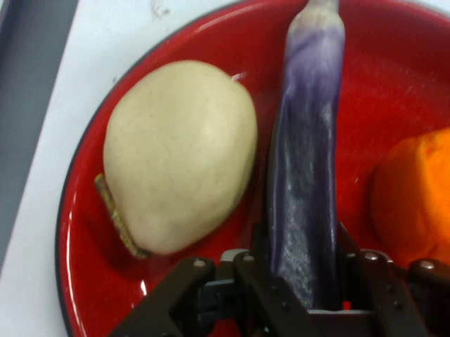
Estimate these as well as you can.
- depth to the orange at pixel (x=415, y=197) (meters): 0.178
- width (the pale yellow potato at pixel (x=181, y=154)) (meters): 0.082
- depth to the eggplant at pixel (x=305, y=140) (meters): 0.169
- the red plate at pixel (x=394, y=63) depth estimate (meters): 0.237
